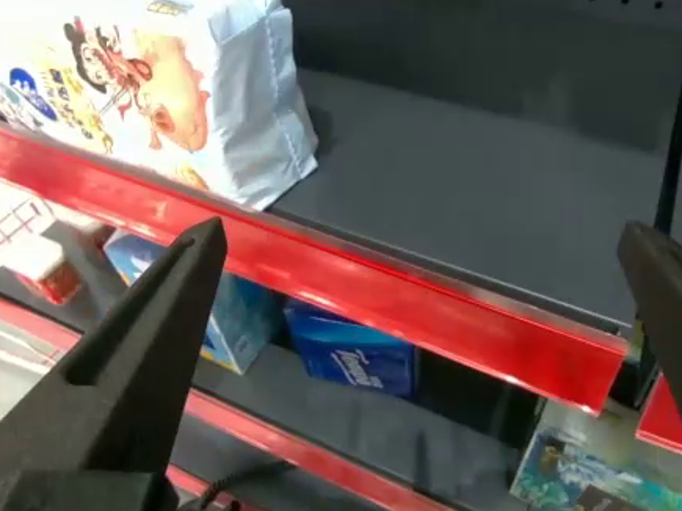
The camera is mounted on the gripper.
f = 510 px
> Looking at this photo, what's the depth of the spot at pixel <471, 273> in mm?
about 256 mm
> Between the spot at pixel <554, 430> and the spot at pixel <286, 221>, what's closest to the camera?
the spot at pixel <286, 221>
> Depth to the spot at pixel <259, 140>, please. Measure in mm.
about 272 mm
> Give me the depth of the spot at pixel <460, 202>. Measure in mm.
about 287 mm
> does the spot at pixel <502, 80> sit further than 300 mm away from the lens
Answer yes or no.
yes
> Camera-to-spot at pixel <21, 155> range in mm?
about 365 mm
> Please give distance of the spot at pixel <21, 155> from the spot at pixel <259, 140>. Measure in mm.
about 198 mm
